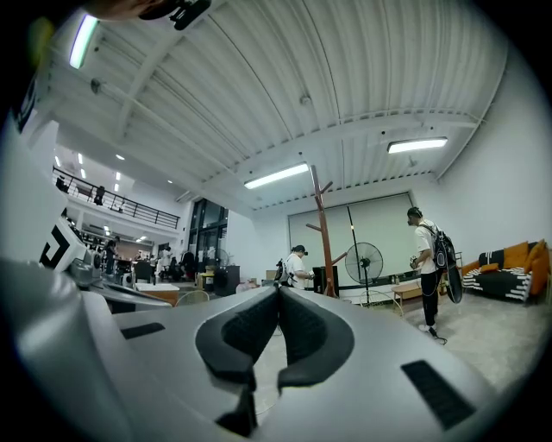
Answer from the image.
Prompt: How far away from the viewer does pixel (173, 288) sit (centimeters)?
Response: Approximately 200.4cm.

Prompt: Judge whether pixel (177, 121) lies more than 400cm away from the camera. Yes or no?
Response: No.

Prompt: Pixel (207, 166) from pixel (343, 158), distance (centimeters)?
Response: Roughly 339.1cm in a straight line.

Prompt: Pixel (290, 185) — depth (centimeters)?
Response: Pixel (290, 185) sits about 397.0cm away.

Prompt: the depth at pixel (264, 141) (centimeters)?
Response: Looks like 238.9cm.

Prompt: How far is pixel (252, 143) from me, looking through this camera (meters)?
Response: That's 2.426m.

